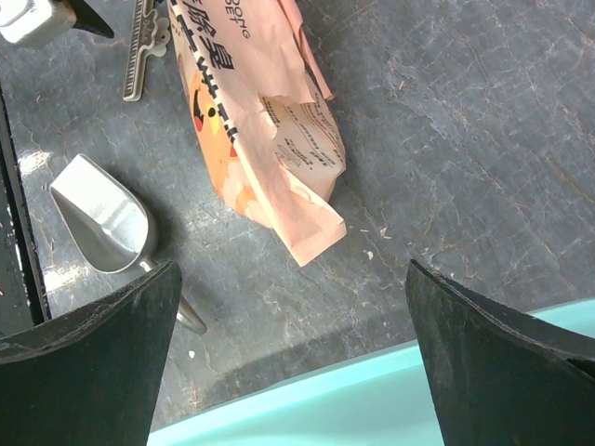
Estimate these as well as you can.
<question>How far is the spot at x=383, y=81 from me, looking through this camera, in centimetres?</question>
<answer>~39.4 cm</answer>
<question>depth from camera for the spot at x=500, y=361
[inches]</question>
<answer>~3.2 in</answer>
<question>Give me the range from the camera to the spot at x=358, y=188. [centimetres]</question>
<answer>~38.8 cm</answer>
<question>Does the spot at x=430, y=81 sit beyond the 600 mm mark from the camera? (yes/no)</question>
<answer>no</answer>
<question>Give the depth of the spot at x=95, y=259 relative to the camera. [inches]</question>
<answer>~15.8 in</answer>
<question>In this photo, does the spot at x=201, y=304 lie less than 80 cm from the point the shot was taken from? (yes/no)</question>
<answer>yes</answer>
